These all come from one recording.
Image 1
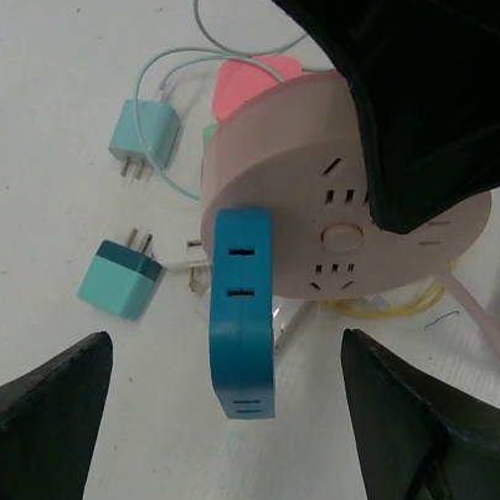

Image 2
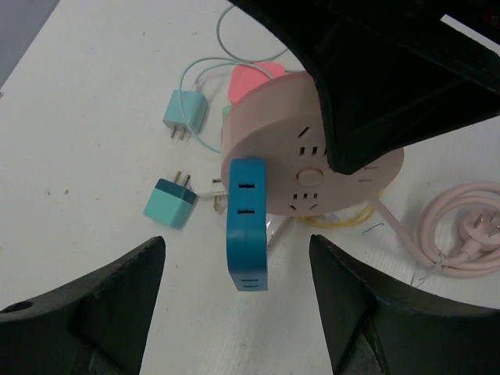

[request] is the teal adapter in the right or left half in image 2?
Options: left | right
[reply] left
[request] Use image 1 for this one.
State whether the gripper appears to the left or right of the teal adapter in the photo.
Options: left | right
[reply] right
